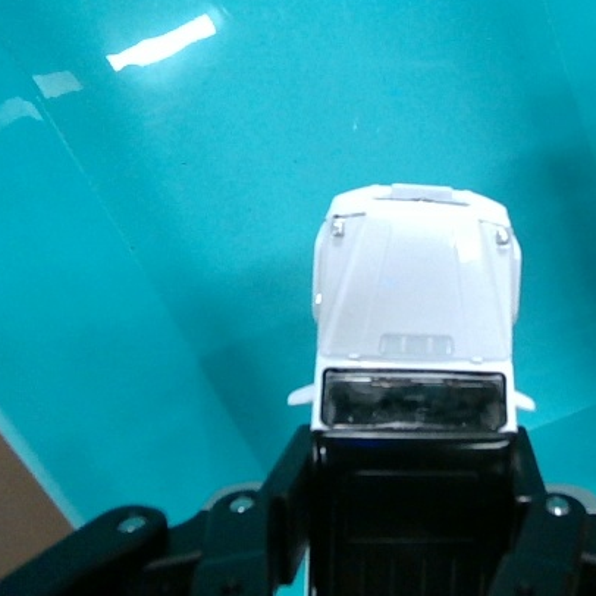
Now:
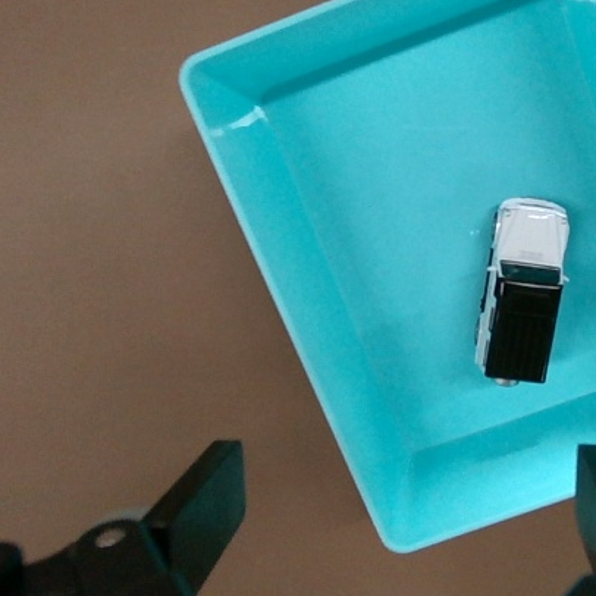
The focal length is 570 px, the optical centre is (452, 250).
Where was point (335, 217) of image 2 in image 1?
[136, 182]
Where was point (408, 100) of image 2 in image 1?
out of view
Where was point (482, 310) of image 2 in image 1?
hidden
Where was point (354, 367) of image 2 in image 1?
[180, 417]
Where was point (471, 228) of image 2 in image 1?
hidden
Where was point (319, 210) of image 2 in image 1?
[108, 171]
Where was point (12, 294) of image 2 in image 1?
out of view
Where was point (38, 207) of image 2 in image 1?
out of view
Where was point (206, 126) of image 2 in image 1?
out of view
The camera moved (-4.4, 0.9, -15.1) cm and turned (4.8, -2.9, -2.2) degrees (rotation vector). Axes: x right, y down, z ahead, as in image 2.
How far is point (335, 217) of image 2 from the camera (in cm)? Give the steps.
Match in image 1: (136, 182)
Lens distortion: small
Corrected for the turn = (136, 182) rotated by (-4.8, 2.9, 2.2) degrees = (177, 220)
Shift in x = 177 - 335 = -158 px
Pixels from centre = 177 - 452 = -275 px
Depth = (focal length · move right - pixels from centre · move ahead) / shift = (570 · (-4.4) - (-275) · (-15.1)) / (-158) = (-2508 - 4152.5) / (-158) = -6660.5 / (-158) = 42.2 cm
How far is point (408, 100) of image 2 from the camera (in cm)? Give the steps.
Match in image 1: out of view, so can't triangulate
Depth by eye ≈ 40.1 cm
